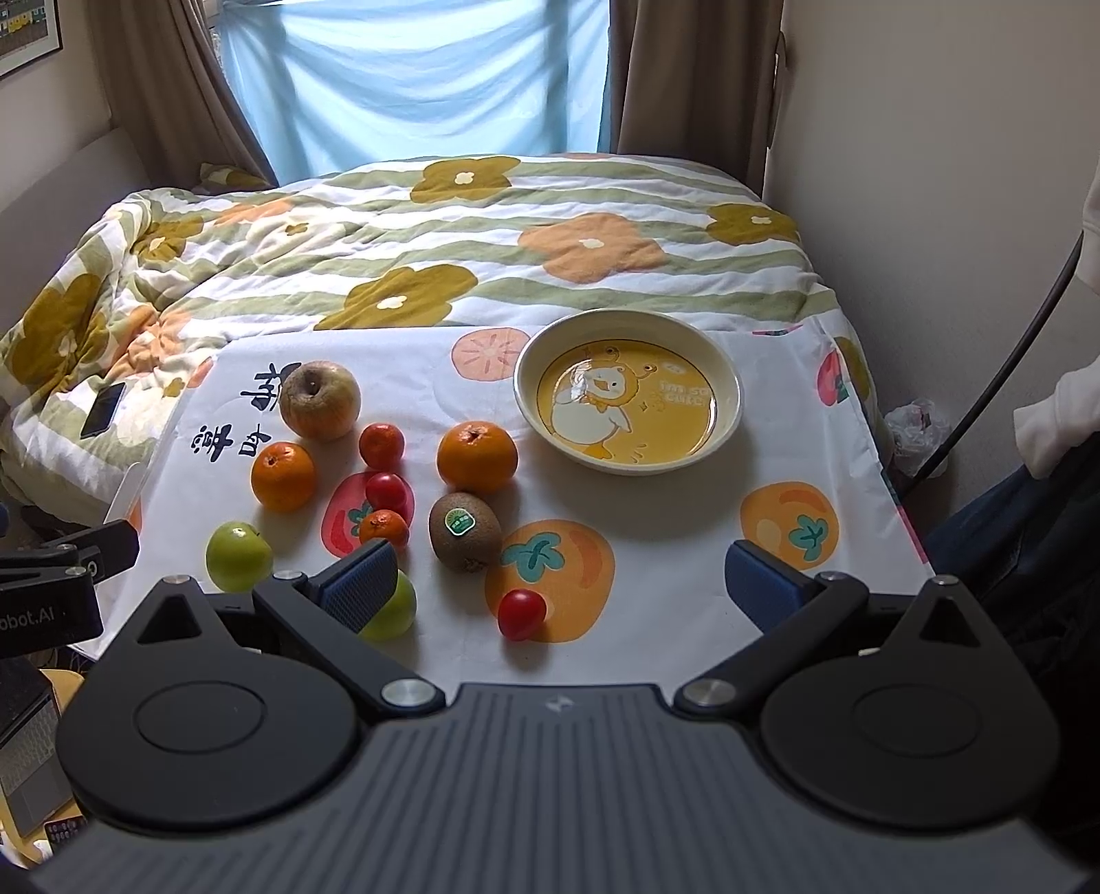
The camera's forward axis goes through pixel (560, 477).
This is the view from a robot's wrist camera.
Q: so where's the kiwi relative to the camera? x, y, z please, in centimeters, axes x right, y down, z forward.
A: -5.4, 8.1, 33.3
